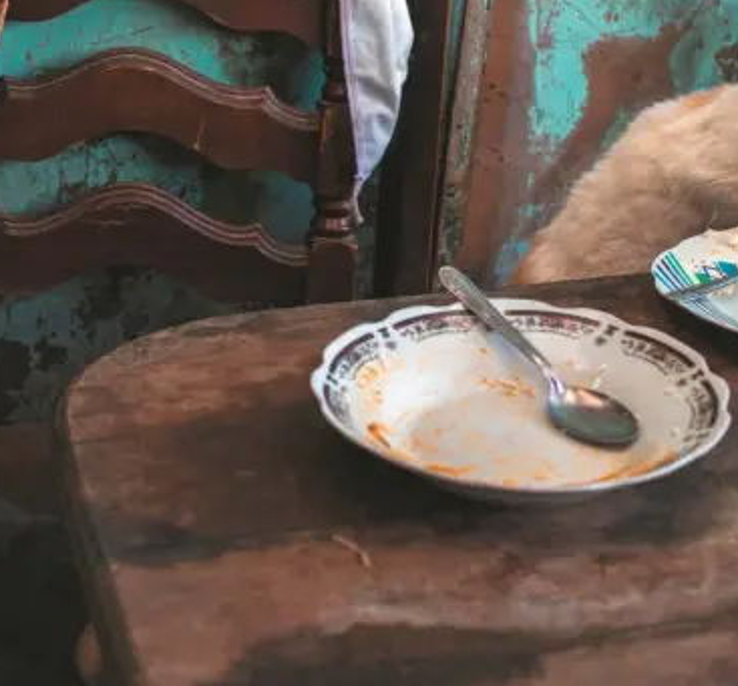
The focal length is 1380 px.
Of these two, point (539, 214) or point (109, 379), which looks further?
point (539, 214)

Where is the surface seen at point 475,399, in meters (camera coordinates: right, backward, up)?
(0.08, -1.04, -0.04)

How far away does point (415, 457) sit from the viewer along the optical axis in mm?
949

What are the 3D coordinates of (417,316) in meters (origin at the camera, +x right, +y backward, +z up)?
(0.04, -1.09, 0.02)

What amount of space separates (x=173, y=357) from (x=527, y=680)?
457 millimetres

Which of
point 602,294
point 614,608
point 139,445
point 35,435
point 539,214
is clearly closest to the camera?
point 614,608

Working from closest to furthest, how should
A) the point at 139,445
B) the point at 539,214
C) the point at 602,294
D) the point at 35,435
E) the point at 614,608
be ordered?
the point at 614,608, the point at 139,445, the point at 602,294, the point at 35,435, the point at 539,214

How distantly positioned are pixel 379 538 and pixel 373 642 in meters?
0.10

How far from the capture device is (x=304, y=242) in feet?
6.27

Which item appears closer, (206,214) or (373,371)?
(373,371)

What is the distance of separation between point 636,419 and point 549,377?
7 cm

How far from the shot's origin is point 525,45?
6.53 ft

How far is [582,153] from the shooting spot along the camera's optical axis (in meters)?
2.09

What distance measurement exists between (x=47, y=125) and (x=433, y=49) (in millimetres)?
527

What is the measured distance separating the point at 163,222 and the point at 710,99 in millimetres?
719

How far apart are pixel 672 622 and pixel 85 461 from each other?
40 cm

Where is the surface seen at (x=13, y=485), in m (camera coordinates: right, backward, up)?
(-0.41, -1.64, -0.16)

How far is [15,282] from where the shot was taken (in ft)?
5.88

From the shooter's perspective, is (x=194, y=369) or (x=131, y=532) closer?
(x=131, y=532)

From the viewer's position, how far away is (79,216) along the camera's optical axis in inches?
69.9

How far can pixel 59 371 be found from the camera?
201 centimetres

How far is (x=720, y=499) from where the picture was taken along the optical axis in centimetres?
92

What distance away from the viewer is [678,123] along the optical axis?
172 cm
